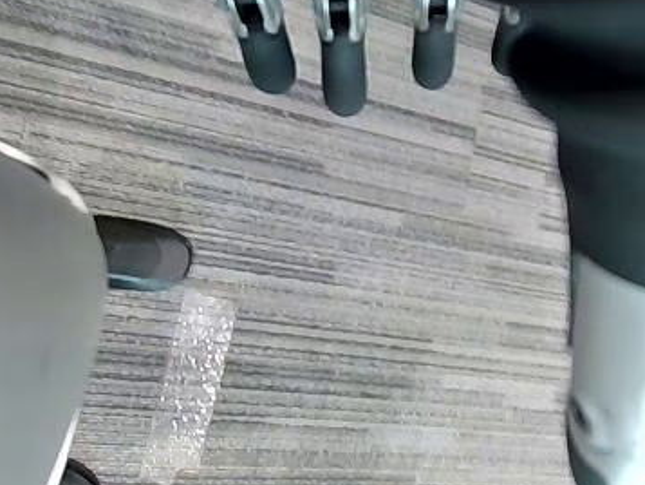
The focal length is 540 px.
Input: Depth to the surface at (436, 348), please.
1. 24.1 cm
2. 66.5 cm
3. 47.4 cm
4. 33.8 cm
Output: 2. 66.5 cm
Input: Tell me the distance between the camera and the surface at (116, 158).
1. 32.1 cm
2. 58.5 cm
Output: 2. 58.5 cm
Input: What distance separates the surface at (412, 426) from the camera?
1. 108.0 cm
2. 66.5 cm
Output: 2. 66.5 cm
Input: How far does the surface at (73, 33) lie from the point of view of this shot?
1. 56.7 cm
2. 27.5 cm
Output: 1. 56.7 cm
Input: Give me the depth of the surface at (80, 58).
1. 37.3 cm
2. 57.1 cm
Output: 2. 57.1 cm
Input: How long would a straight line from the surface at (436, 348) to the surface at (412, 426) be?
1. 9.4 cm
2. 6.0 cm
Output: 1. 9.4 cm
Input: What's the distance to the surface at (434, 160) from the camera position?
1. 41.6 cm
2. 65.0 cm
Output: 2. 65.0 cm
